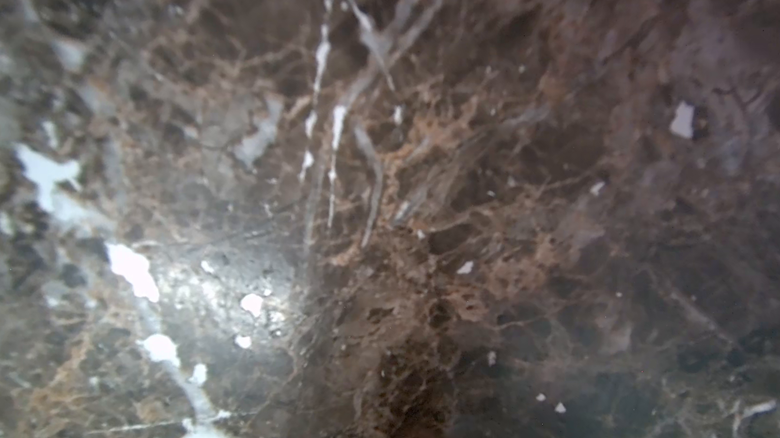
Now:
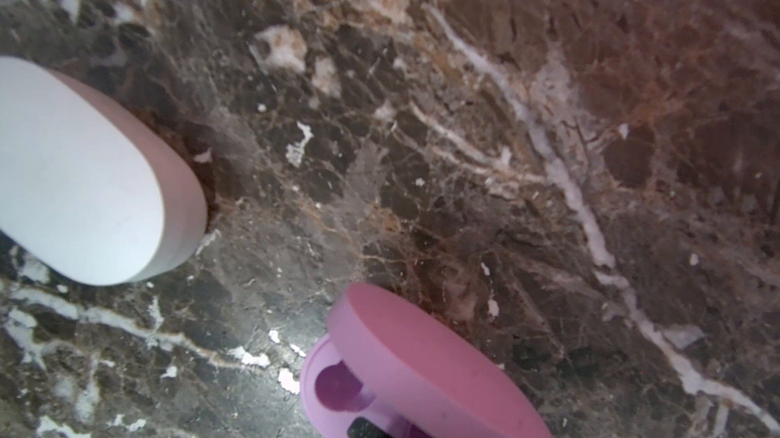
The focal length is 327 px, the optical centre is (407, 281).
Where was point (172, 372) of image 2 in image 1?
out of view
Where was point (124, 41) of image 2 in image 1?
out of view
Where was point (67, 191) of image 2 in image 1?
out of view
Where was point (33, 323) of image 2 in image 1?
out of view
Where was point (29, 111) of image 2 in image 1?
out of view
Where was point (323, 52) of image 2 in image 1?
out of view
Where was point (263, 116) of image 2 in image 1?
out of view
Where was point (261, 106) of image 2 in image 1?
out of view
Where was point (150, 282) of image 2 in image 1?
out of view
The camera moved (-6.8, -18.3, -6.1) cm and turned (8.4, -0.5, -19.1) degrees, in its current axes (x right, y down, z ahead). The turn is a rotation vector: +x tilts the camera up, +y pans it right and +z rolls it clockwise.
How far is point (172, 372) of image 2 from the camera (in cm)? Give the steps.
Same point in image 1: out of view, so can't triangulate
Depth by eye ≈ 11.7 cm
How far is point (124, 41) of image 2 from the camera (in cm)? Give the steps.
Same point in image 1: out of view, so can't triangulate
Depth by eye ≈ 9.9 cm
